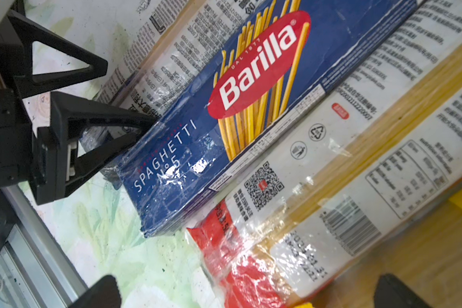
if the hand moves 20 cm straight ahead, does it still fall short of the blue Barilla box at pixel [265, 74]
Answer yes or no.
no

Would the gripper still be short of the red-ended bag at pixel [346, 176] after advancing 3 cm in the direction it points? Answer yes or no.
yes

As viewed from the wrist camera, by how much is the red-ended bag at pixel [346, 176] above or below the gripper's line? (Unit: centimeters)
up by 0.4 cm

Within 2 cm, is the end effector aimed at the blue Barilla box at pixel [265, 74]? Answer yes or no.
no

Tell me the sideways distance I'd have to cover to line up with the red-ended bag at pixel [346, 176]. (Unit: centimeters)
right by 5.7 cm

